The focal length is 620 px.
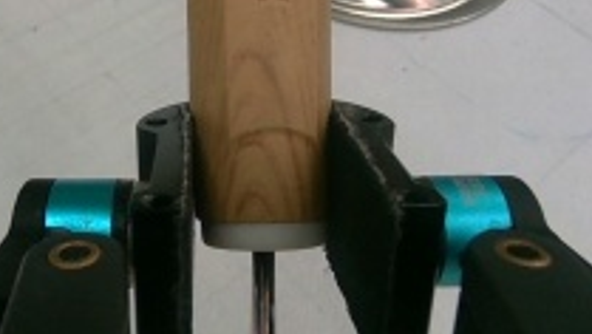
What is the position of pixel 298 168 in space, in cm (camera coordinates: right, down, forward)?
(0.0, 0.0, 9.8)

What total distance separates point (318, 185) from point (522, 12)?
228mm

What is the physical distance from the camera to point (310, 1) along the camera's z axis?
0.096m

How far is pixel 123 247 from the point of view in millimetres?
69

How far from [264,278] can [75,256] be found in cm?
3.7

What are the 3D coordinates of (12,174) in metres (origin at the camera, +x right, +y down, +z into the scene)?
(-0.099, 0.003, 0.204)

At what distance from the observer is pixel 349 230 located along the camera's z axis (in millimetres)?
91

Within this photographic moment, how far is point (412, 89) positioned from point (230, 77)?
6.75 inches

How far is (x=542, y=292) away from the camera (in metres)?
0.066

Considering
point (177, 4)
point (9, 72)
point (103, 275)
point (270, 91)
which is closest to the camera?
point (103, 275)

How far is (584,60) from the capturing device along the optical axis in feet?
0.921

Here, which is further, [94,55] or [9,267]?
[94,55]

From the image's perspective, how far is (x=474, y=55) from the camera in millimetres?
272

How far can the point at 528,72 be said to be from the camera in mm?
272

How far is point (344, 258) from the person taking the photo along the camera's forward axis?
0.093m

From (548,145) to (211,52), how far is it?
0.187m

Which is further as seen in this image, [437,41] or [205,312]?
[437,41]

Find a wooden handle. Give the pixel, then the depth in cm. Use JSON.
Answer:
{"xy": [256, 7], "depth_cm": 9.4}
